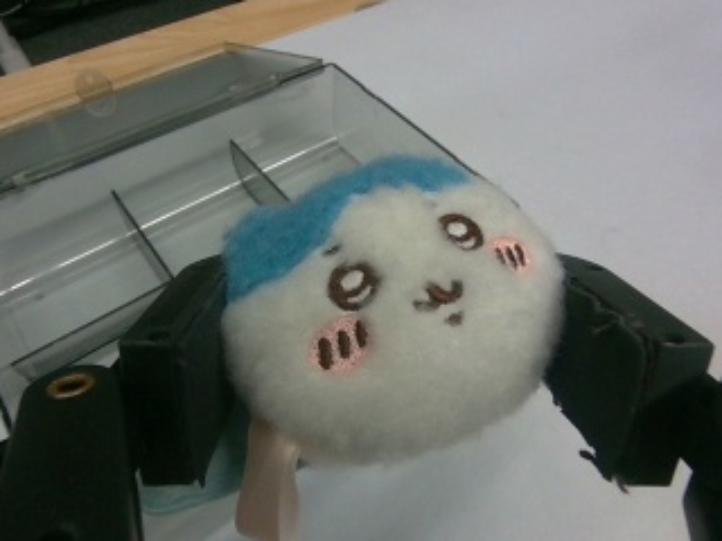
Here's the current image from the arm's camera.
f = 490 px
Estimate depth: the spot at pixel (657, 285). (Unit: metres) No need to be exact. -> The camera is 0.23 metres from the spot at pixel (657, 285).
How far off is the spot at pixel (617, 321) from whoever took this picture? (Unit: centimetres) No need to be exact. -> I'd say 7 centimetres.
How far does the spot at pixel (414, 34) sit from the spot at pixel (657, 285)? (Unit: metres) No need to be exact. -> Close to 0.24 metres.
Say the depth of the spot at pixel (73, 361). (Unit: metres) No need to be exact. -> 0.18 metres from the camera.
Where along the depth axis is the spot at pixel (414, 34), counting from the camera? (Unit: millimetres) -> Estimated at 356 millimetres.
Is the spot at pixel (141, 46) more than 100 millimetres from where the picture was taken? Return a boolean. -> true
